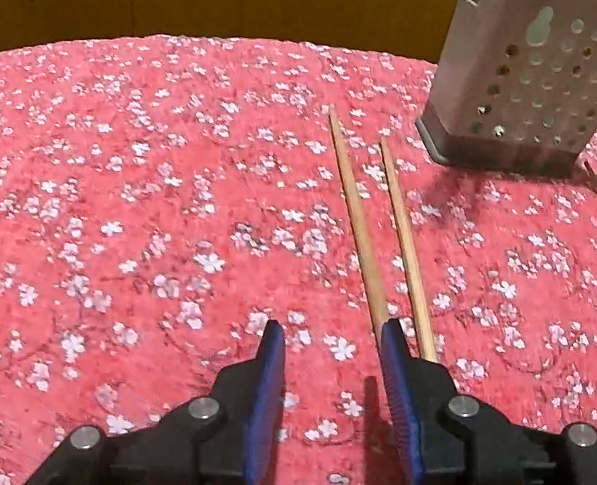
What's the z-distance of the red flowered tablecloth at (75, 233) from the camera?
Looks like 18 centimeters.
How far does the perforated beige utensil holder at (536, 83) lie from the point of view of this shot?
Looks like 20 centimeters.
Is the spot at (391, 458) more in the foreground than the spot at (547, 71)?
yes
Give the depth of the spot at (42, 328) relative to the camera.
It's about 15 centimeters away.
